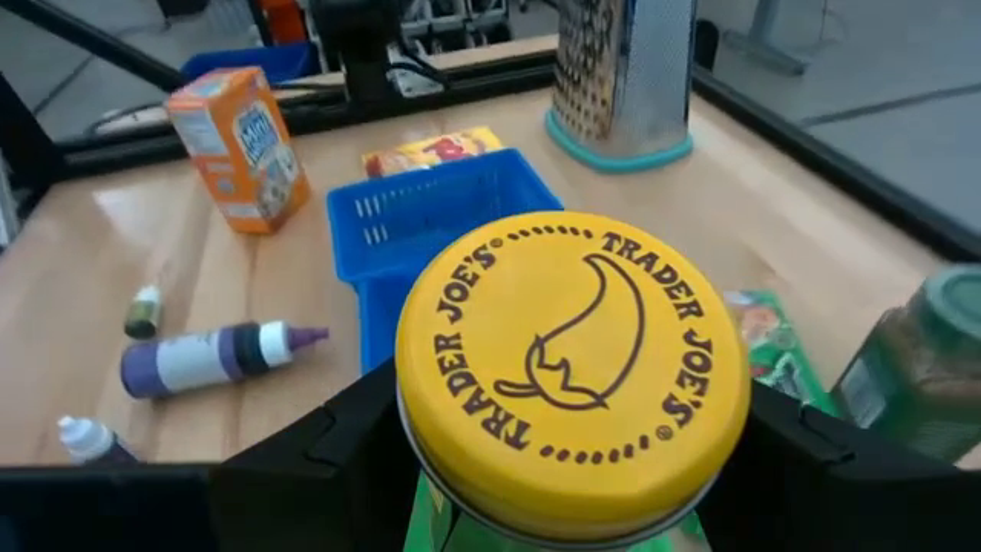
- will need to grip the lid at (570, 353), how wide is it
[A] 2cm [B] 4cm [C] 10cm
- B
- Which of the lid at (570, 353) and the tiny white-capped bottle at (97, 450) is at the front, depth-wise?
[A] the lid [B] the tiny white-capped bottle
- A
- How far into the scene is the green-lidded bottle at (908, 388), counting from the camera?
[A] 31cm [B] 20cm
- B
